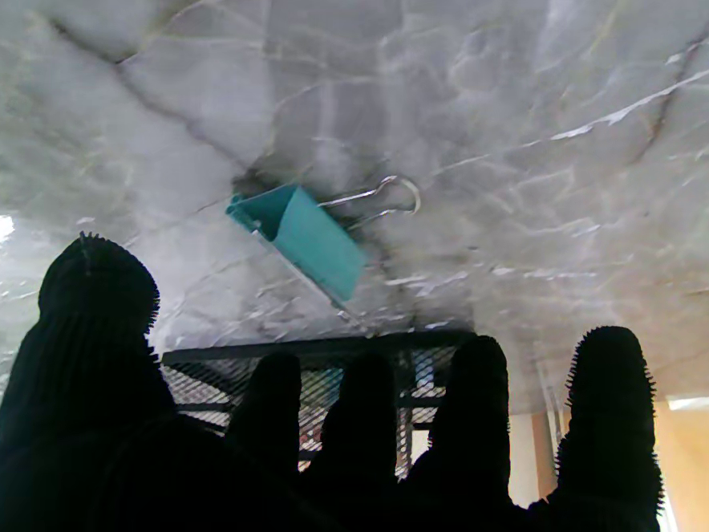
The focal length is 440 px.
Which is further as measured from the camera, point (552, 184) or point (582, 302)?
point (582, 302)

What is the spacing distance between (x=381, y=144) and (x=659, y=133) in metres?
0.08

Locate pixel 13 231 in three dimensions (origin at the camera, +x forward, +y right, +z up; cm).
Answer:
(16.8, -13.1, 1.3)

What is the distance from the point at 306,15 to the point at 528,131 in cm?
6.6

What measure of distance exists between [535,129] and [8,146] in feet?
0.49

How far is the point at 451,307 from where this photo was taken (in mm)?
226

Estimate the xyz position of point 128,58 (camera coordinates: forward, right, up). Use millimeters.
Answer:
(103, -53, 48)

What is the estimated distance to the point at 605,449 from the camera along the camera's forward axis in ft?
0.34

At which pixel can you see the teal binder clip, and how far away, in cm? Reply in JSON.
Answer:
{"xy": [301, 236], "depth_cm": 14.1}

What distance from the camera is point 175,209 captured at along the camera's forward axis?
155 mm

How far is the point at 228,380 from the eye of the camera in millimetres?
310

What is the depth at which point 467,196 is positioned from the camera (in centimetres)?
14.7

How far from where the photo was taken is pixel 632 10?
0.301ft

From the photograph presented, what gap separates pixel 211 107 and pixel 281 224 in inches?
1.47

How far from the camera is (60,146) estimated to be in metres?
0.13

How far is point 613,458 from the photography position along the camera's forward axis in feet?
0.34

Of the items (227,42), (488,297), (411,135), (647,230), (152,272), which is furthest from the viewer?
(488,297)
